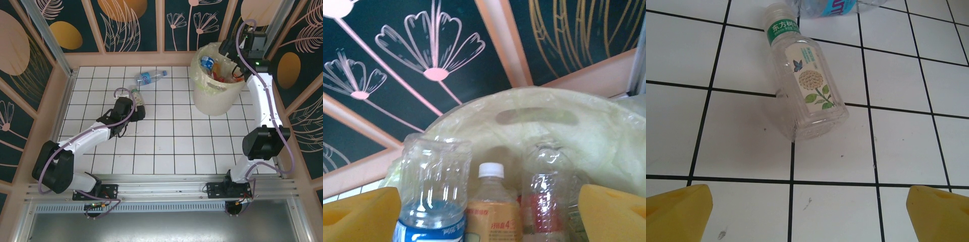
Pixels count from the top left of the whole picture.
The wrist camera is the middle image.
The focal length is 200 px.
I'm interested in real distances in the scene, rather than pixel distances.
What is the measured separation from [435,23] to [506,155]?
21.7cm

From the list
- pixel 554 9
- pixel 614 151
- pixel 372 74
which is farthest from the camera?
pixel 372 74

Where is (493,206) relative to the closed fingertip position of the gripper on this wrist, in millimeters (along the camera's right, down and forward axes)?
(7, 47, 101)

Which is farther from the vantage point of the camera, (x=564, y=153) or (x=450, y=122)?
(x=564, y=153)

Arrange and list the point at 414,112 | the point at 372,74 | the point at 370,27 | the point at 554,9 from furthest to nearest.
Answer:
1. the point at 414,112
2. the point at 372,74
3. the point at 554,9
4. the point at 370,27

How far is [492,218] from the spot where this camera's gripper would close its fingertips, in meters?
0.112

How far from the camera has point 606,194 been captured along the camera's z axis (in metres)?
0.077

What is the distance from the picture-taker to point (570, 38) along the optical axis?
1.137 feet

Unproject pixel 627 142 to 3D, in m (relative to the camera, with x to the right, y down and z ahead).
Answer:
(0.117, 0.016, 0.161)

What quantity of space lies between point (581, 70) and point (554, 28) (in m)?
0.129

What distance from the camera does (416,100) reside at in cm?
40.3

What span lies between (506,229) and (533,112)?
0.394 feet

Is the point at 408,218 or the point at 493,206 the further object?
the point at 493,206

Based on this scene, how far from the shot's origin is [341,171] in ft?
1.843

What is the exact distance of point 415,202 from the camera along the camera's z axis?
0.180m

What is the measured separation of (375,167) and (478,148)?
1.500ft

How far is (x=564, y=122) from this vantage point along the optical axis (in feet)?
0.677

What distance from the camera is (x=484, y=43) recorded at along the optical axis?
33.0 centimetres

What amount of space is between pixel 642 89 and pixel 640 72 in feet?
0.141

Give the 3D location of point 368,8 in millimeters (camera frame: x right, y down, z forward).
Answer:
(-155, -152, 263)

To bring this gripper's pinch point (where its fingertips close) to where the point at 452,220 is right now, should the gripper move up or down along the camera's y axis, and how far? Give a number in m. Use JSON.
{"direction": "down", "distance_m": 0.052}

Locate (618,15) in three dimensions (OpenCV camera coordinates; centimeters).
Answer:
(22.3, -17.8, 32.8)

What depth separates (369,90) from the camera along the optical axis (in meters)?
0.364

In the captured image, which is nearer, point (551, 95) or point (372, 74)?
point (551, 95)

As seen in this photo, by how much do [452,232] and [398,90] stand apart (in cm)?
29.1

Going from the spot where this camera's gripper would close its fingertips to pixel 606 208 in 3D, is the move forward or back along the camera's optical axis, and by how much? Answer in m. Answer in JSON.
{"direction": "back", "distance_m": 0.020}

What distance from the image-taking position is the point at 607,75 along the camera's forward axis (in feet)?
1.431
